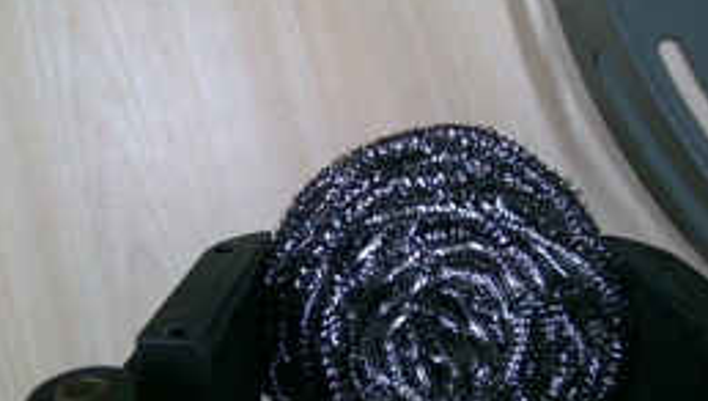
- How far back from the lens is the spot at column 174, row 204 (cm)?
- 21.4 cm
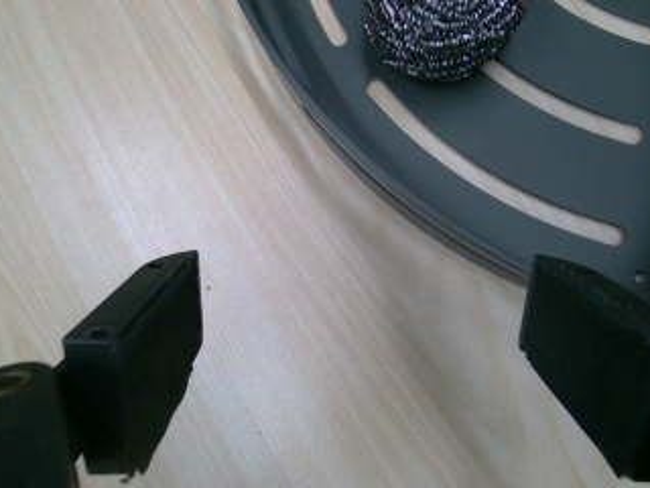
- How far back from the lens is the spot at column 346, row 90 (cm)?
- 18.8 cm
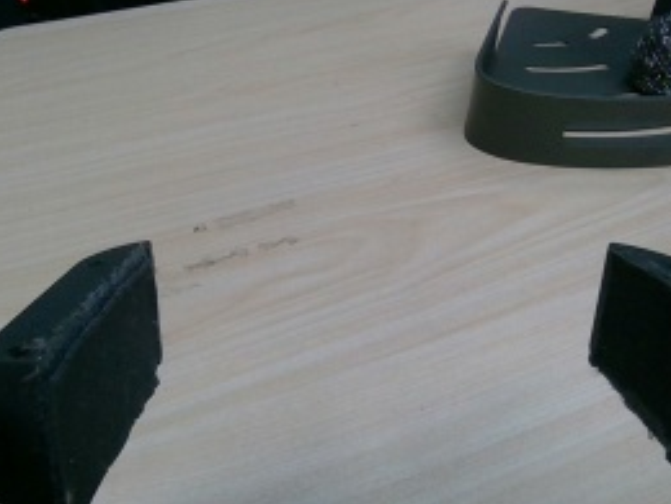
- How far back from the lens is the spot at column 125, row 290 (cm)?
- 8.6 cm
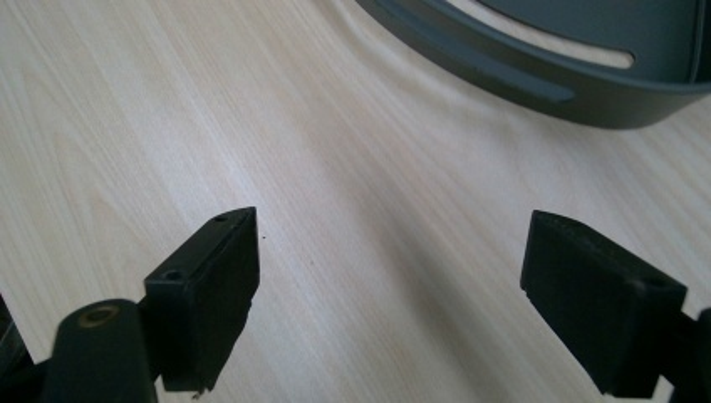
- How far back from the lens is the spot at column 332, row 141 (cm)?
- 17.2 cm
